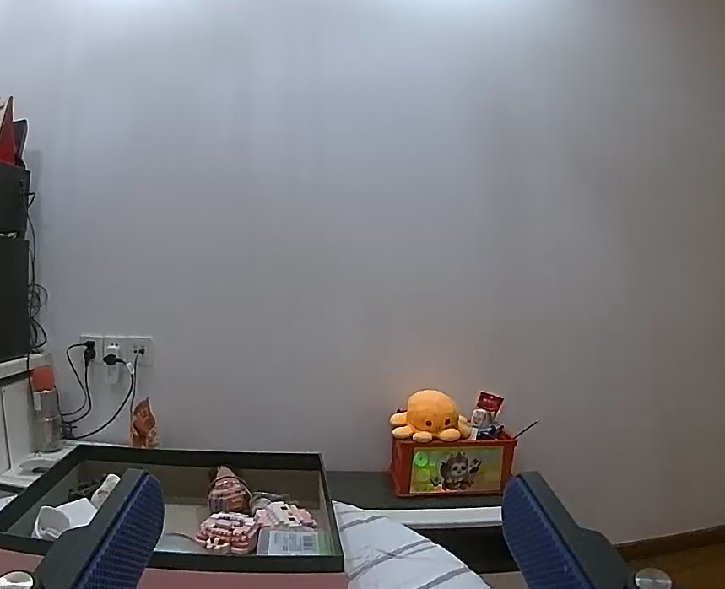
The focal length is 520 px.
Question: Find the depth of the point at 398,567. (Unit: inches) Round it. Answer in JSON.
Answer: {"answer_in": 15}

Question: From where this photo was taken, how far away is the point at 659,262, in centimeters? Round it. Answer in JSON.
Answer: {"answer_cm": 158}

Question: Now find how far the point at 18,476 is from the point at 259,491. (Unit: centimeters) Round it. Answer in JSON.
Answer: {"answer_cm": 106}

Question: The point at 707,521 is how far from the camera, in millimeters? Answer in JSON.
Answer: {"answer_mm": 1597}

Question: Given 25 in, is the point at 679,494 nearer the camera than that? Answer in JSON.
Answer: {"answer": false}

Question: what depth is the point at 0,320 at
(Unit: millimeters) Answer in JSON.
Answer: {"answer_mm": 1213}

